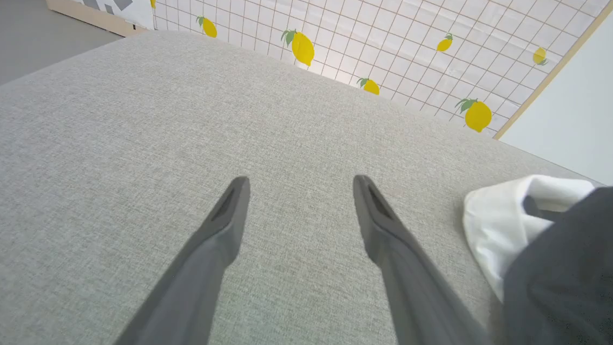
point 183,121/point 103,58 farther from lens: Point 103,58
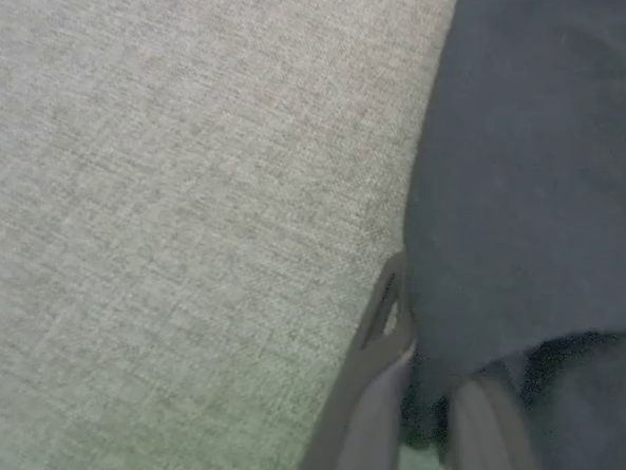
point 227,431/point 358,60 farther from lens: Point 358,60
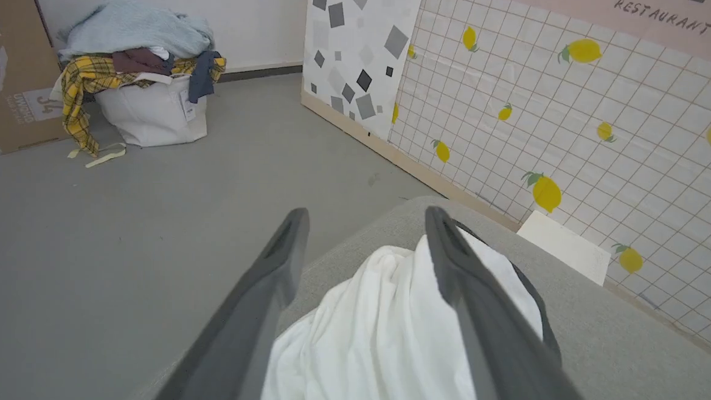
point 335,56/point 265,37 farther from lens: Point 265,37
